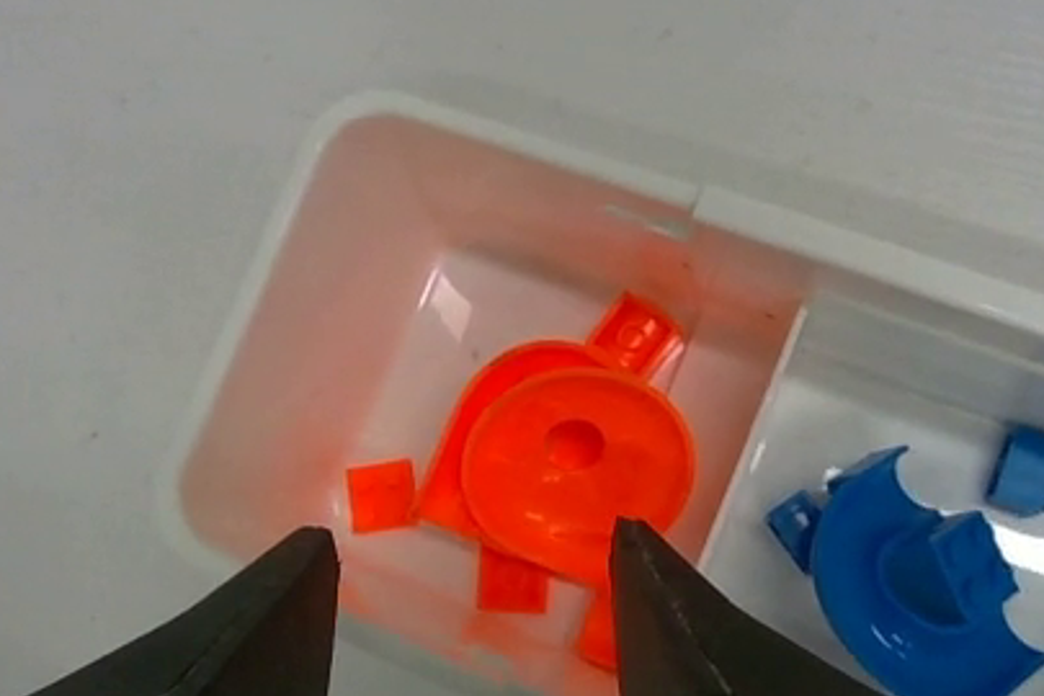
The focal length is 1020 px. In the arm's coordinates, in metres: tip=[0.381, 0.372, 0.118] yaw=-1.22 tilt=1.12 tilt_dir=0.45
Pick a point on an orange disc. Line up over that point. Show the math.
Orange disc: at (581, 452)
Going straight down, the gripper lands at: (550, 578)
Offset right in the picture: about 0.006 m
Offset up in the picture: about 0.026 m
Picture right, in the arm's axes = (cos(yaw), sin(yaw)) = (cos(-1.22), sin(-1.22)) = (0.344, -0.939)
Picture up, in the arm's axes = (-sin(yaw), cos(yaw)) = (0.939, 0.344)
Move = offset right * picture right + offset up * picture up = 0.006 * (0.344, -0.939) + 0.026 * (0.939, 0.344) = (0.026, 0.003) m
Target = tip + move = (0.381, 0.372) + (0.026, 0.003) = (0.407, 0.375) m
Distance to move = sqrt(0.026^2 + 0.003^2) = 0.026 m
Already lined up (within 0.02 m)? 0.026 >= 0.02, so no
